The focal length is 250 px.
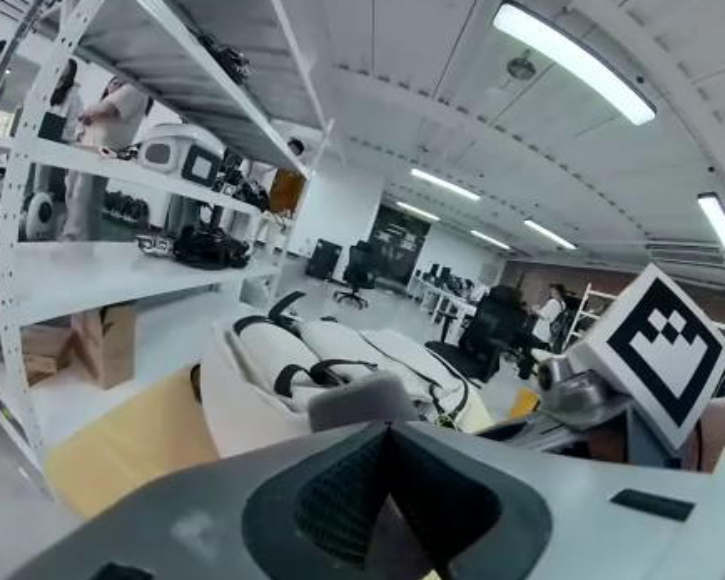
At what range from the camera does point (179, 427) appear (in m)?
0.263

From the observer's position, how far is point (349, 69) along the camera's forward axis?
2425 millimetres

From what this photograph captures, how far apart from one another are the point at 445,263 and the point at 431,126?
270.1cm

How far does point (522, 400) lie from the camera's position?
6.502 feet

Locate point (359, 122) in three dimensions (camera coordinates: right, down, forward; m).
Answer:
(-0.076, -2.683, 3.668)

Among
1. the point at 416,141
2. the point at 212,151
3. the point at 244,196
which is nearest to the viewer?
the point at 212,151

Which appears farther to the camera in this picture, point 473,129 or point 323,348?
point 473,129

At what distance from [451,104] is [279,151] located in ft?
7.086

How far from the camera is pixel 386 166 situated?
4796 millimetres

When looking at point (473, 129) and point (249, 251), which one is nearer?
point (249, 251)

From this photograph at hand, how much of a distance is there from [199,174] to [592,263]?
244.57 inches

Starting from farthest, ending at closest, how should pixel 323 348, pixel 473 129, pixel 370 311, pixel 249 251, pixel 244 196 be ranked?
pixel 370 311, pixel 473 129, pixel 249 251, pixel 244 196, pixel 323 348

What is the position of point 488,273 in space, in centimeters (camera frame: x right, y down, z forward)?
(260.0, -36.3, 485.3)

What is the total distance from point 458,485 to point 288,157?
1899 millimetres

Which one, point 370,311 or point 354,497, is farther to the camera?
point 370,311

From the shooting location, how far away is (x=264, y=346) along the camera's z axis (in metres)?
0.318

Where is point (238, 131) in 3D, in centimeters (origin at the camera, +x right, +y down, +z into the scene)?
(-75.0, -94.4, 130.9)

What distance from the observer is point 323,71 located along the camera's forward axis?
8.168 feet

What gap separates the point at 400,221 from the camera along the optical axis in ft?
16.727

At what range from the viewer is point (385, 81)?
2.462 m

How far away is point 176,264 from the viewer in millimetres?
1126

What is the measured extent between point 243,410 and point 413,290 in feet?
16.236

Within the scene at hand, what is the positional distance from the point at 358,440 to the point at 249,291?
2819 mm
